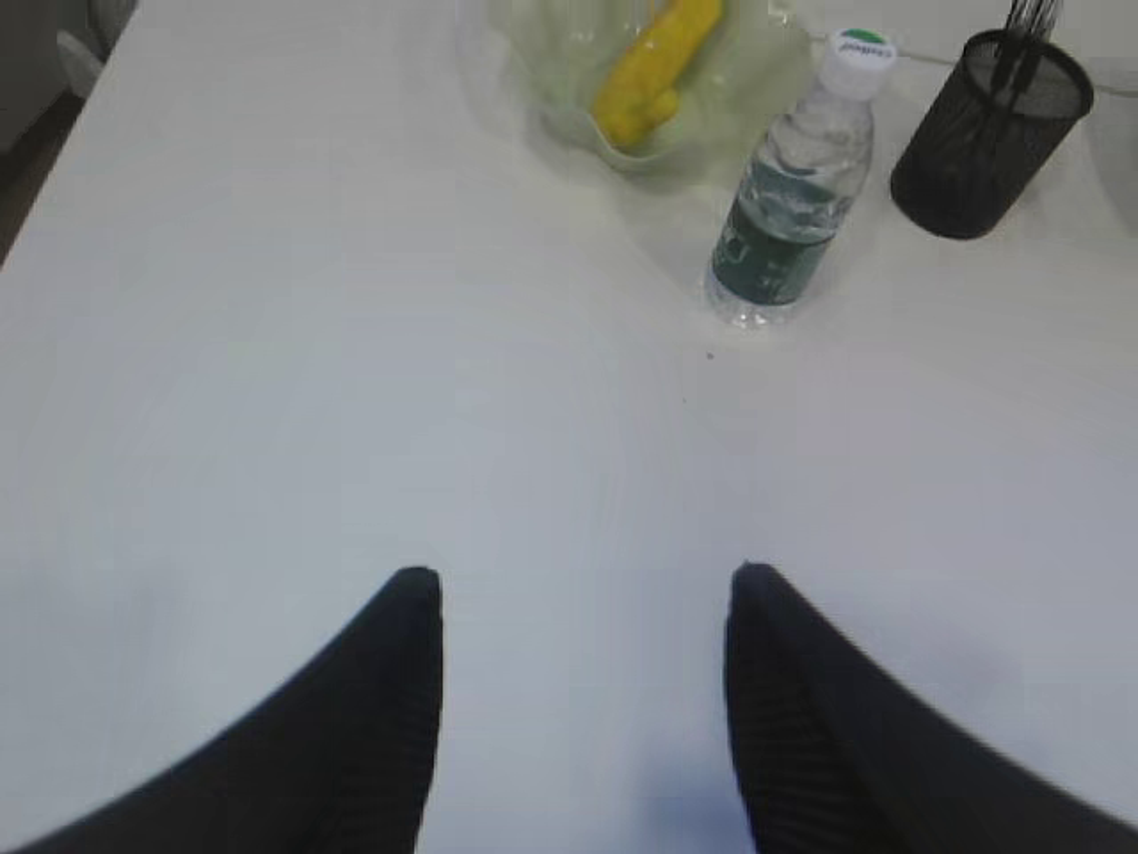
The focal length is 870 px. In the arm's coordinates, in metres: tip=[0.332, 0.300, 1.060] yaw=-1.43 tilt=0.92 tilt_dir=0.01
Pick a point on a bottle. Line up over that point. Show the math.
Bottle: at (808, 169)
Going straight down, the gripper lands at: (455, 828)
Error right in the picture ≈ 0.142 m
Error up in the picture ≈ 0.284 m
Picture right, in the arm's axes = (cos(yaw), sin(yaw)) = (cos(-1.43), sin(-1.43)) = (0.140, -0.990)
Picture up, in the arm's axes = (-sin(yaw), cos(yaw)) = (0.990, 0.140)
Move = error right * picture right + error up * picture up = 0.142 * (0.140, -0.990) + 0.284 * (0.990, 0.140) = (0.301, -0.101) m
Target = tip + move = (0.332, 0.300) + (0.301, -0.101) = (0.633, 0.199) m
Distance to move = sqrt(0.301^2 + (-0.101)^2) = 0.317 m
Lined up before the move (within 0.02 m)? 0.317 >= 0.02, so no
